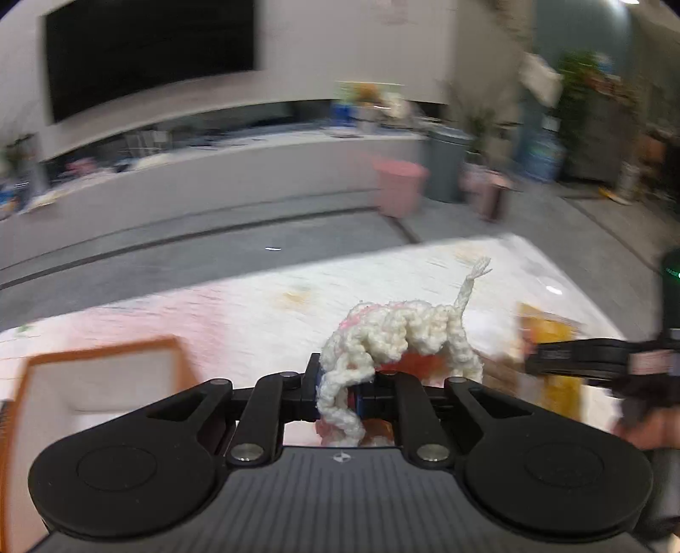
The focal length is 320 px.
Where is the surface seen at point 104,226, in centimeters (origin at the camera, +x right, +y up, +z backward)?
(-122.7, 30.3, -130.3)

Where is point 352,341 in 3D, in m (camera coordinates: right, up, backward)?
(0.004, -0.019, -0.103)

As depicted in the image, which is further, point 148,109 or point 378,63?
point 378,63

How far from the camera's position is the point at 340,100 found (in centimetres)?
155.7

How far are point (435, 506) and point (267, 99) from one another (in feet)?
5.851

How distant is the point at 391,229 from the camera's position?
1.382 m

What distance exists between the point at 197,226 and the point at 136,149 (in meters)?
0.591

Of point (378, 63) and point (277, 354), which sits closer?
point (277, 354)

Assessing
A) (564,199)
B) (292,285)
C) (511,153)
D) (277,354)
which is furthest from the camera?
(511,153)

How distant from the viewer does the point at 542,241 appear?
140.0 centimetres

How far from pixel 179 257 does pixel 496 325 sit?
120.7cm

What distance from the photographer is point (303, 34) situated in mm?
1260

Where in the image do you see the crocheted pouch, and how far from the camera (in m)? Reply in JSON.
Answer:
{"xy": [400, 340], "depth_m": 0.104}

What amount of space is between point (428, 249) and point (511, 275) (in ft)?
0.533

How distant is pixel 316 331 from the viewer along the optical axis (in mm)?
406

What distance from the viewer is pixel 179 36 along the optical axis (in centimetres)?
100.0

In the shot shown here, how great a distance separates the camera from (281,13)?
3.760ft

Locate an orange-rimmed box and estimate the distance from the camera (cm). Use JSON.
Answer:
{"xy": [98, 383], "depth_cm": 25.4}

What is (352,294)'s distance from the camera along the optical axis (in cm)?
46.3
